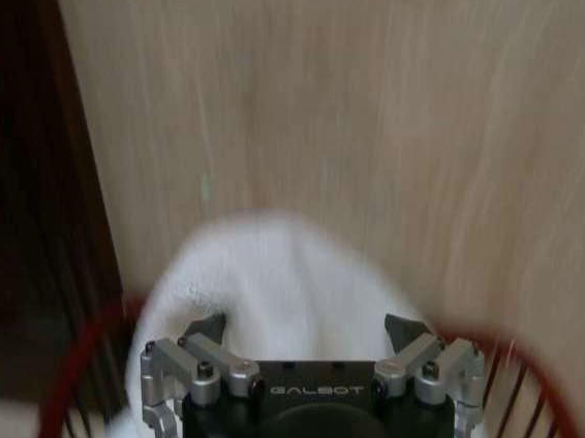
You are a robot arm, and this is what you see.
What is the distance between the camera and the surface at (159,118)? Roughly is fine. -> approx. 0.27 meters
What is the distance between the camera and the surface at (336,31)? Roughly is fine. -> approx. 0.23 meters
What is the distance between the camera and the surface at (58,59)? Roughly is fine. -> approx. 0.25 meters
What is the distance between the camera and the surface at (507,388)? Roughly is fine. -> approx. 0.31 meters
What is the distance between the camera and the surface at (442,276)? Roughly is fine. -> approx. 0.30 meters
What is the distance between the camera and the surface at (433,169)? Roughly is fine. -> approx. 0.27 meters
